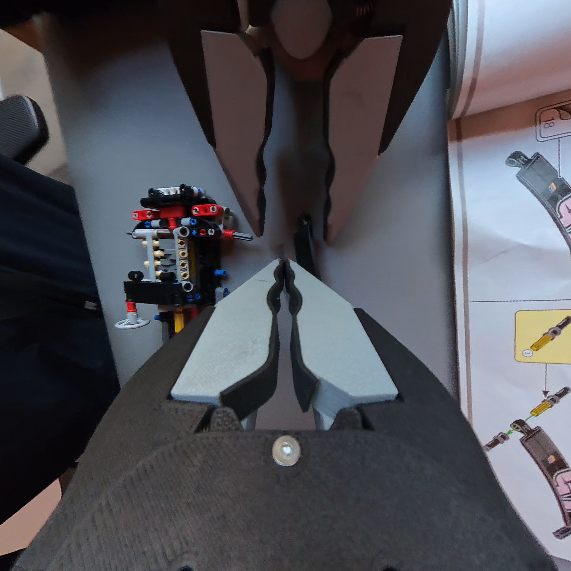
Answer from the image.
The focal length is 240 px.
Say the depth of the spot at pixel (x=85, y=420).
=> It's roughly 24.4 cm from the lens.
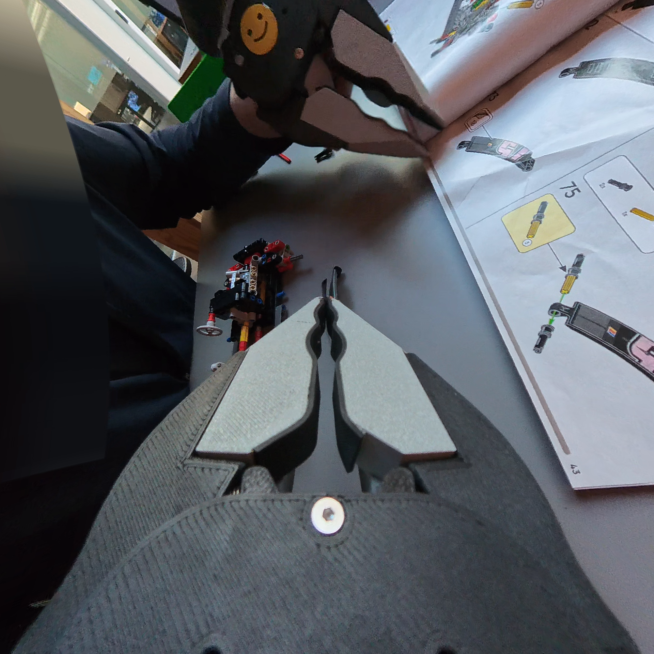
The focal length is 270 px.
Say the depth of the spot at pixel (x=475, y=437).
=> It's roughly 6.8 cm from the lens.
